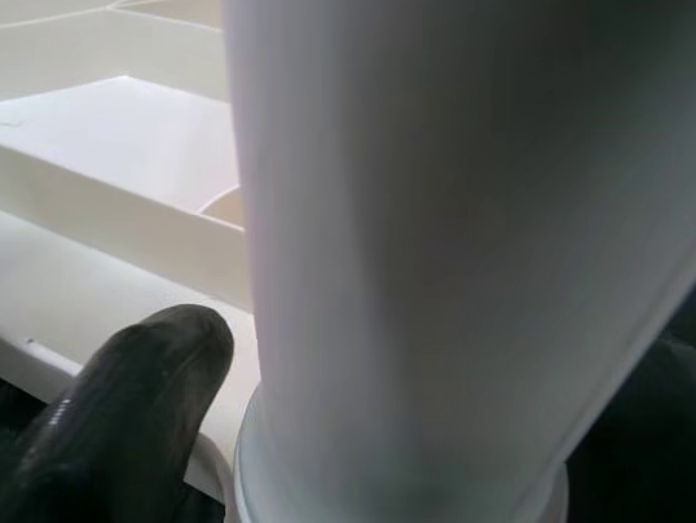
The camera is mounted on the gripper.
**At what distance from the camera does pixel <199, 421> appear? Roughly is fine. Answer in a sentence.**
I'd estimate 3 inches.

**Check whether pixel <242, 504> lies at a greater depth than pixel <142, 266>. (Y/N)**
N.

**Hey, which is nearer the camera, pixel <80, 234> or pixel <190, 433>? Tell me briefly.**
Going with pixel <190, 433>.

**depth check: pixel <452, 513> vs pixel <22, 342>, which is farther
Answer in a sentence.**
It's pixel <22, 342>.

